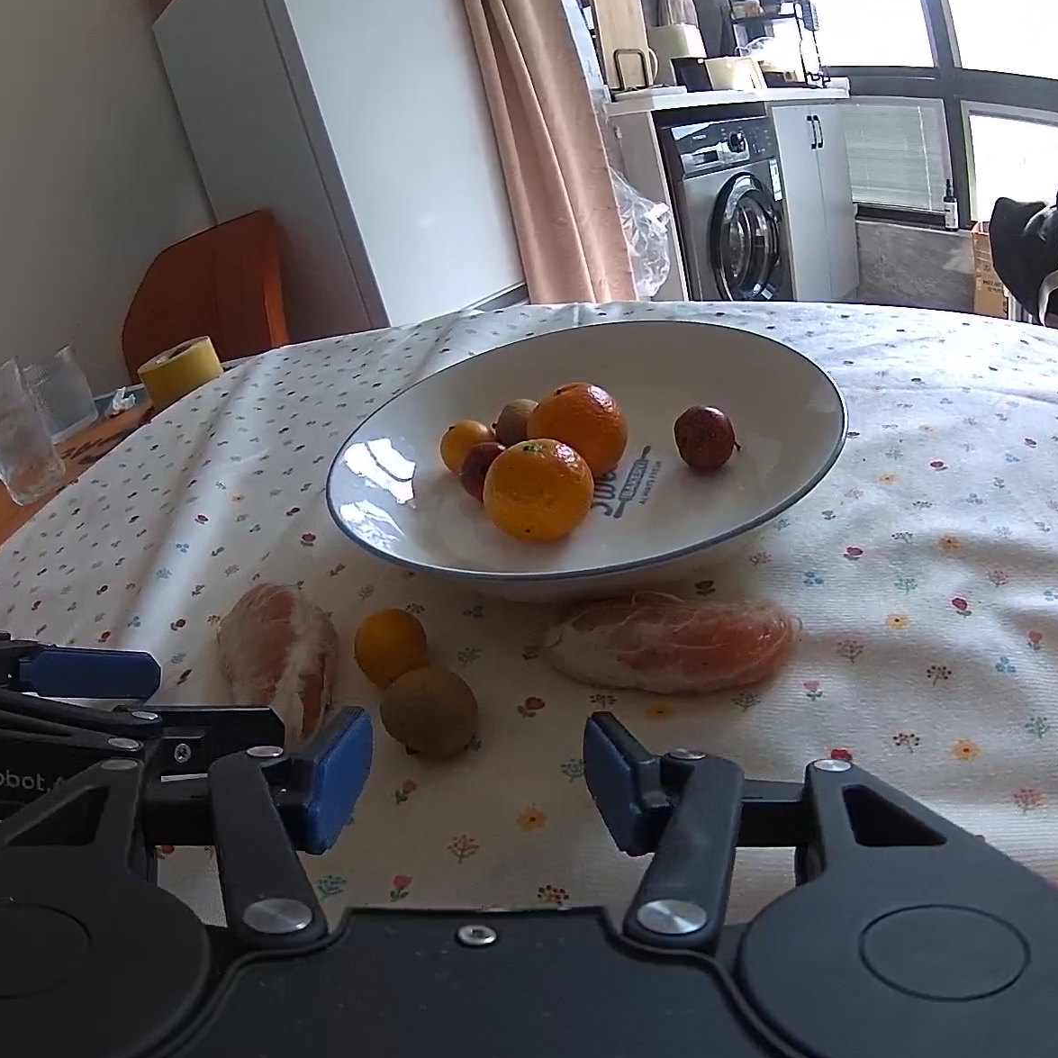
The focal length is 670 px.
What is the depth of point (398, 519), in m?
0.269
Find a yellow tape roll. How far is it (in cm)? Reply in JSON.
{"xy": [178, 371], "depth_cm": 57.3}
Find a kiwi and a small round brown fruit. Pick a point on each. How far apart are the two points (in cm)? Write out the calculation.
Kiwi: pixel (429, 708), depth ≈ 18.2 cm
Small round brown fruit: pixel (704, 431), depth ≈ 25.0 cm
Gap in the image plane ≈ 13.7 cm
Depth gap = 25.0 − 18.2 = 6.8 cm
Total distance = √(gap in the image plane² + depth gap²) = √(13.7² + 6.8²) = 15.3 cm
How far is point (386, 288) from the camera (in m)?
1.039
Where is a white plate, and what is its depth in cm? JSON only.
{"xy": [659, 517], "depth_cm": 24.4}
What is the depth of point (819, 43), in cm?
176.3
